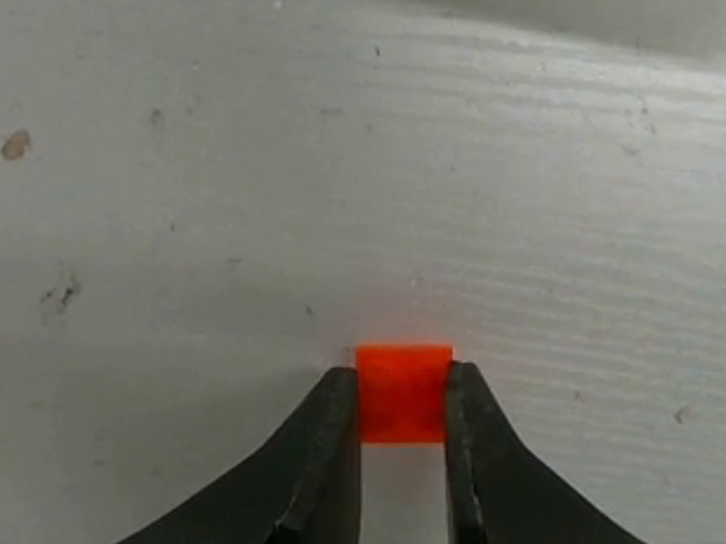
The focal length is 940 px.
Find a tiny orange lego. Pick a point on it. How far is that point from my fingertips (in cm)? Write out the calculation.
Where the fingertips would meet: at (405, 386), depth ≈ 14.9 cm
Tiny orange lego: at (404, 392), depth ≈ 15.6 cm
Forward = object depth - fingertip depth = 15.6 - 14.9 = 0.7 cm
Right of the fingertips ≈ 0.0 cm
Down from the fingertips ≈ 0.2 cm
Distance = sqrt(forward^2 + right^2 + down^2) = sqrt(0.7^2 + 0.0^2 + 0.2^2) = 0.7 cm
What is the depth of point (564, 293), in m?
0.162
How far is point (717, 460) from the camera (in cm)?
16.4
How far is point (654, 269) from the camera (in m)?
0.162
